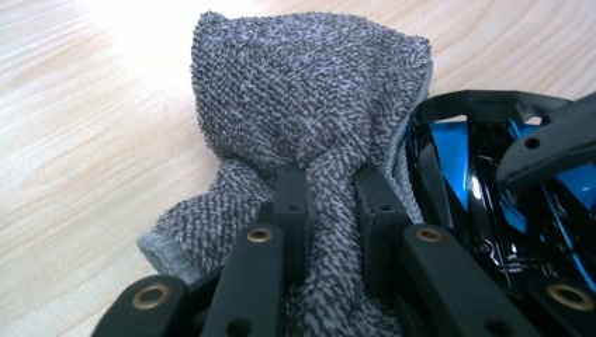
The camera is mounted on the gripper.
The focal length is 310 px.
Are the camera and point (152, 157) separated by more than 8 centimeters? -> yes
Can you tell how far the grey terry cloth at (309, 98) is from the camera (cm)? -> 8.5
How far into the scene is point (13, 124), counting from the camera (cm)? -> 13.5
